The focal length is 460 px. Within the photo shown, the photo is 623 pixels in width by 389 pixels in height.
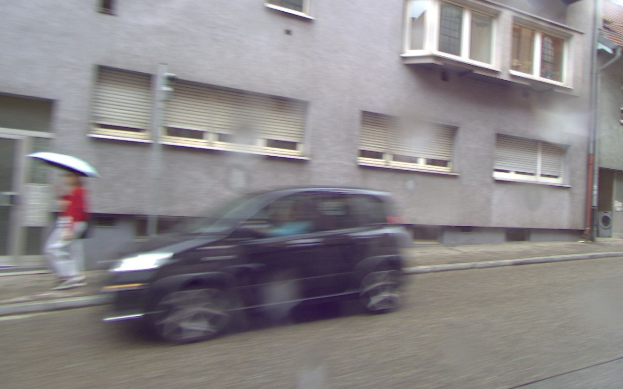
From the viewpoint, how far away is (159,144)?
334 inches

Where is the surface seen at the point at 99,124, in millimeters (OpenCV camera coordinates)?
(-3681, -1181, 8258)

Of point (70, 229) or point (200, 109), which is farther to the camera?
point (200, 109)

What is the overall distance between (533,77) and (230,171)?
8.44 meters

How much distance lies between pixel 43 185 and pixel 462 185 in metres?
9.09

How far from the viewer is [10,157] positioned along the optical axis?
7.60 metres

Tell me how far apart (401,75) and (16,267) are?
329 inches

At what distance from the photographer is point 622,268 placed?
342 inches

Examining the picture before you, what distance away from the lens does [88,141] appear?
7970 millimetres

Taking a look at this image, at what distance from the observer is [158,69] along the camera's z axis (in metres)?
8.38

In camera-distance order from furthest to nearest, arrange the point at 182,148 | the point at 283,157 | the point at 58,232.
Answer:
the point at 283,157, the point at 182,148, the point at 58,232

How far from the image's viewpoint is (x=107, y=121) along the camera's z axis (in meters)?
8.37

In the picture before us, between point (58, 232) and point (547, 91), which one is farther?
point (547, 91)

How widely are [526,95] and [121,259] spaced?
35.6ft

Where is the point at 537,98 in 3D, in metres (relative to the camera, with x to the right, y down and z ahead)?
(6.38, -2.61, 12.67)

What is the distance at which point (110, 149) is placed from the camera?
8125 mm

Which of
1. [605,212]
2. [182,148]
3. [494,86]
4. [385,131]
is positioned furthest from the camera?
[605,212]

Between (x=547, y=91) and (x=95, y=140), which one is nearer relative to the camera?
(x=95, y=140)

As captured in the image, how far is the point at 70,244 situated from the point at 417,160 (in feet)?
25.4

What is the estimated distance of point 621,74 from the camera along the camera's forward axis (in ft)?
46.2

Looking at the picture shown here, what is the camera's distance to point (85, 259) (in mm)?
6817

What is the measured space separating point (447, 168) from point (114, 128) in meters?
7.51

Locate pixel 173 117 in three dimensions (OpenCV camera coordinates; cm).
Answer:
(-257, -140, 881)
